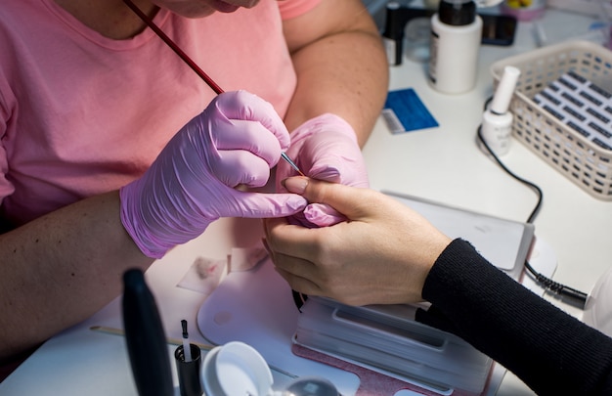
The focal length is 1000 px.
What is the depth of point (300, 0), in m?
0.959
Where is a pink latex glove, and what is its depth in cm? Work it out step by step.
Position in the image: (208, 175)
Endpoints: (132, 236), (281, 120)
Apparent size = √((281 − 132)² + (236 − 120)²) = 189 px
Real size ≈ 14.0 cm
Distance from the camera = focal length × real size ÷ apparent size = 1000 × 14.0 ÷ 189 = 74.1 cm
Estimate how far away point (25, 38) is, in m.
0.751
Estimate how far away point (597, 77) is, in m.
0.986
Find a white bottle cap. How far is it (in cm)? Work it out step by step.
Position in the image: (504, 90)
Endpoints: (496, 113), (513, 66)
Apparent size = √((513 − 496)² + (113 − 66)²) = 50 px
Real size ≈ 4.7 cm
Distance from the camera = focal length × real size ÷ apparent size = 1000 × 4.7 ÷ 50 = 94.0 cm
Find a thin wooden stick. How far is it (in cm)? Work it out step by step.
Position in the image: (177, 343)
Endpoints: (89, 328), (296, 376)
Apparent size = √((296 − 89)² + (376 − 328)²) = 212 px
Real size ≈ 16.6 cm
Distance from the camera = focal length × real size ÷ apparent size = 1000 × 16.6 ÷ 212 = 78.3 cm
